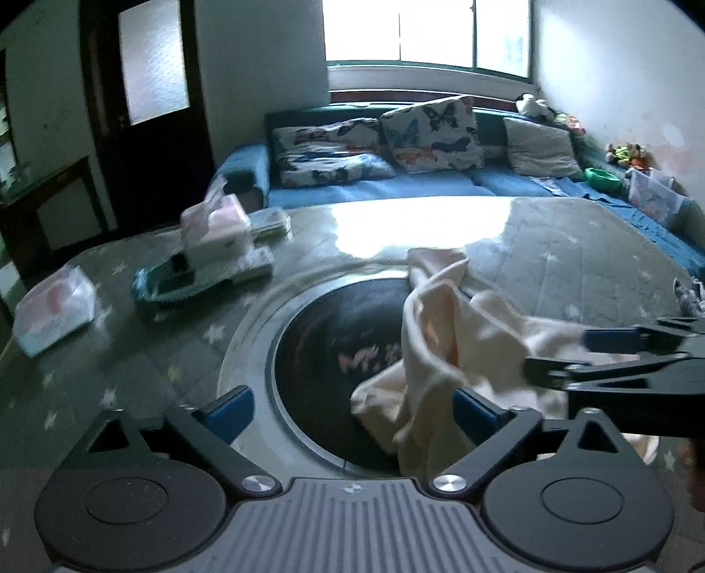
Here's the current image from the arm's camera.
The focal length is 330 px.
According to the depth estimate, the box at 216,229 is 37.1 centimeters from the camera.
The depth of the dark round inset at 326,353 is 29.1 centimeters.
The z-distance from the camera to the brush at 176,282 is 35.9 centimeters.
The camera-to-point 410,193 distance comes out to 145.8 centimeters.
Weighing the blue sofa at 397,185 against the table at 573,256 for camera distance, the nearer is the table.
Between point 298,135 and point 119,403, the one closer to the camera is point 119,403.
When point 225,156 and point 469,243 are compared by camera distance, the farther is point 225,156.
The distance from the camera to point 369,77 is 211.6 centimeters.
